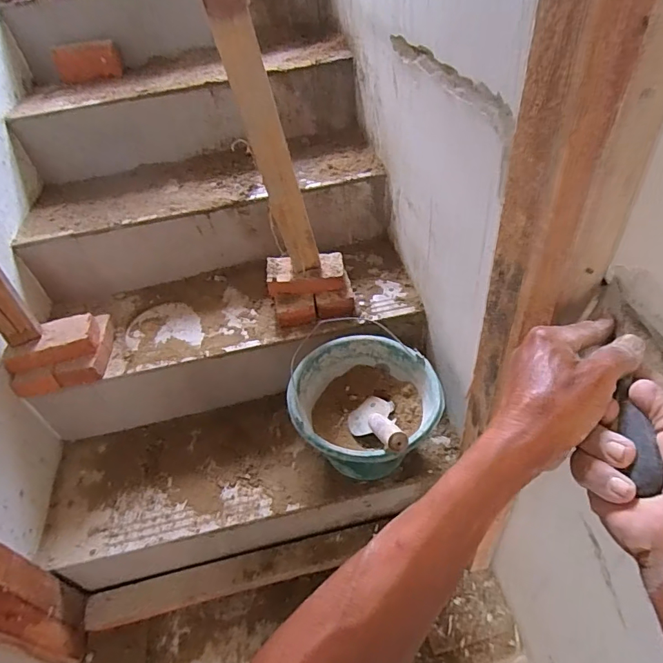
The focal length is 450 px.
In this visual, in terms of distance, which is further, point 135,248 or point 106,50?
point 106,50

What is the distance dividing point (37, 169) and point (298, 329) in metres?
0.73

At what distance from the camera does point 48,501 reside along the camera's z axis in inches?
34.23

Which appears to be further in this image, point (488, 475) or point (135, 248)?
point (135, 248)

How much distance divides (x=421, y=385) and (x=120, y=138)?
91.5 centimetres

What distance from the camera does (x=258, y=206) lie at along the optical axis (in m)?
1.01

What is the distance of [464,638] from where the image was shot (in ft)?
2.62

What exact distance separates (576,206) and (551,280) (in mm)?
76

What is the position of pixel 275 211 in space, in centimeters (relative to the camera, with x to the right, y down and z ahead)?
(-10.1, -21.6, 81.4)

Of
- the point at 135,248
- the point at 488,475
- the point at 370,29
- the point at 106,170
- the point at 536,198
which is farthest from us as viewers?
the point at 106,170

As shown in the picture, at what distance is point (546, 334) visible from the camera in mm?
323

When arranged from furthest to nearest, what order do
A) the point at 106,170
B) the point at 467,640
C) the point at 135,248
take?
1. the point at 106,170
2. the point at 135,248
3. the point at 467,640

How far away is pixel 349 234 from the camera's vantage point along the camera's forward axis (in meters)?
1.08

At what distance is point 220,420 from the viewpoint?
98.9cm

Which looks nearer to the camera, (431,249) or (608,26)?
(608,26)

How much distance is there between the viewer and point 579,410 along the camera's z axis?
280mm

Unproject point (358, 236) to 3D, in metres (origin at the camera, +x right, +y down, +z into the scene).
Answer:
(0.066, -0.230, 1.089)

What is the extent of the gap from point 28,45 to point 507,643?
5.400 ft

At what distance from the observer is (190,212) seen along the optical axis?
98.4 cm

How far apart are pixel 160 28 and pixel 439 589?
4.767ft

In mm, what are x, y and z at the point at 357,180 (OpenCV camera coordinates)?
(58, -337, 1002)

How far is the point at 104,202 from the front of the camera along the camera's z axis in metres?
1.01

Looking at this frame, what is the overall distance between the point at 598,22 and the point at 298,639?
426 millimetres
